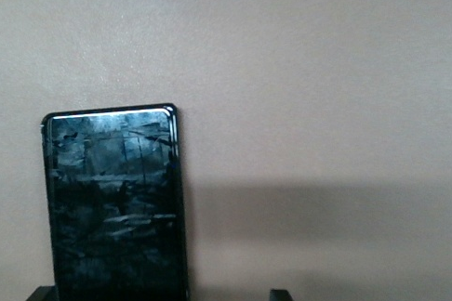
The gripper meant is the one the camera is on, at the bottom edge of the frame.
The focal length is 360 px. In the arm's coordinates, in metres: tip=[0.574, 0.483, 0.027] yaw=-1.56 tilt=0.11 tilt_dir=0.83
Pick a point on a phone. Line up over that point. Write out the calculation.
Phone: pixel (112, 158)
Where the gripper would land: (173, 279)
Offset right in the image ≈ -0.030 m
Offset up in the image ≈ 0.063 m
Image right, in the arm's axes = (cos(yaw), sin(yaw)) = (cos(-1.56), sin(-1.56)) = (0.011, -1.000)
Image up, in the arm's axes = (-sin(yaw), cos(yaw)) = (1.000, 0.011)
Move = offset right × image right + offset up × image up = -0.030 × (0.011, -1.000) + 0.063 × (1.000, 0.011) = (0.063, 0.031) m
Target = tip + move = (0.574, 0.483) + (0.063, 0.031) = (0.637, 0.514) m
Distance to move = √(0.063² + 0.031²) = 0.070 m
Lined up to begin with (within 0.02 m)? 0.070 ≥ 0.02, so no
